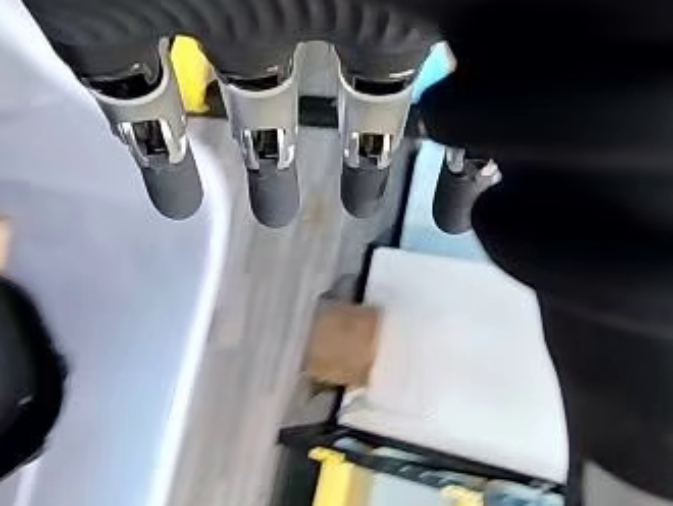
**Which one is farther, camera-wise: the spot at pixel (282, 386) or the spot at pixel (33, 468)?**
The spot at pixel (282, 386).

**Which one is farther, camera-wise: the spot at pixel (443, 437) or the spot at pixel (570, 353)?**
The spot at pixel (443, 437).

**Which one is farther, camera-wise: the spot at pixel (323, 429) or the spot at pixel (206, 470)?**
The spot at pixel (323, 429).

**Guess how far the spot at pixel (425, 464) is from the lens. (in cm)**
133 cm.

**Kindly provide the distance between the spot at pixel (33, 468) and the spot at pixel (206, 470). (in cm)**
71 cm.

**The spot at pixel (425, 464) is how far from the spot at pixel (323, 429), in cm?**
24 cm.

**I'd like to know the distance between the spot at pixel (570, 353) and the spot at pixel (443, 437). (in cm)**
138 cm.

